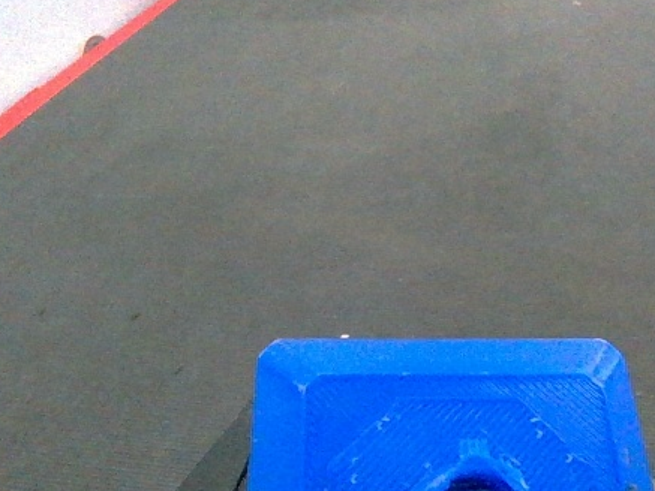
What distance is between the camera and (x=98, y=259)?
0.473 meters

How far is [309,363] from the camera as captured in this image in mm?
71

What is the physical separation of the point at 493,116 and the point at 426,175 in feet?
0.396

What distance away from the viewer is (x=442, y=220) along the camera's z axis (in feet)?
1.466

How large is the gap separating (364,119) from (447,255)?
0.754 ft

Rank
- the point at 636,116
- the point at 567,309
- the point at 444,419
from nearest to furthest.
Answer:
1. the point at 444,419
2. the point at 567,309
3. the point at 636,116

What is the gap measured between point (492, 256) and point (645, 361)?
122 millimetres

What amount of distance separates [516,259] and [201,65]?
20.86 inches

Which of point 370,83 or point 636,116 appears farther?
point 370,83

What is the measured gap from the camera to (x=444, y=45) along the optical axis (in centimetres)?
72.6

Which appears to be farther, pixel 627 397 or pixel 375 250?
pixel 375 250

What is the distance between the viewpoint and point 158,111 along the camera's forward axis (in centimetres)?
68.4

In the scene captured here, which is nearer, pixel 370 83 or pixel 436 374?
pixel 436 374

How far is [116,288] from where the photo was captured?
441 mm

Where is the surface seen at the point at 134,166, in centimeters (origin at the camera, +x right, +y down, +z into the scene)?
(-18.1, -7.4, 58.6)

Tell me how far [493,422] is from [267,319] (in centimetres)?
33.0

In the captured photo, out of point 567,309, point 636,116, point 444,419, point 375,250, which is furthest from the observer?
point 636,116

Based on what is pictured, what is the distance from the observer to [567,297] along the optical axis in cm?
36.6

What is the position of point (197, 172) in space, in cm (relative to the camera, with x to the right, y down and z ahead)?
(-11.7, -6.5, 55.8)

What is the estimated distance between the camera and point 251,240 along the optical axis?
463 mm

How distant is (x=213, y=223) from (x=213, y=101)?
24.4 centimetres

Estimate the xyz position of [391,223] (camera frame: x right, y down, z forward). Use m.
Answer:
(0.048, -0.016, 0.453)

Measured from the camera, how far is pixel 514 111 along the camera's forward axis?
22.39 inches
